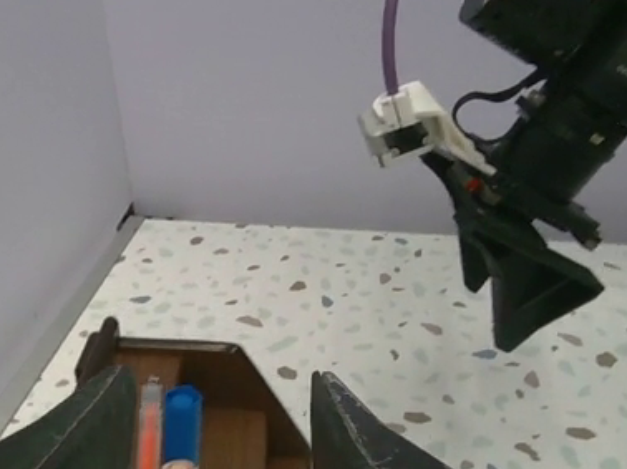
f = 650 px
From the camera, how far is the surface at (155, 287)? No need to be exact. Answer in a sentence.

I'd estimate 649 mm.

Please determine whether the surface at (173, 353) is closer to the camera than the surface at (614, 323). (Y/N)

Y.

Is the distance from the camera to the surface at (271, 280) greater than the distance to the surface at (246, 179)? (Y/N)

N.

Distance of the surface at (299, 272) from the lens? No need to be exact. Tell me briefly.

678 mm or so.

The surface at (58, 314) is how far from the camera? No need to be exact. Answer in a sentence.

The camera is 628 mm from the surface at (58, 314).

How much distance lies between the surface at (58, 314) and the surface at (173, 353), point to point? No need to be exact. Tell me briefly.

~321 mm

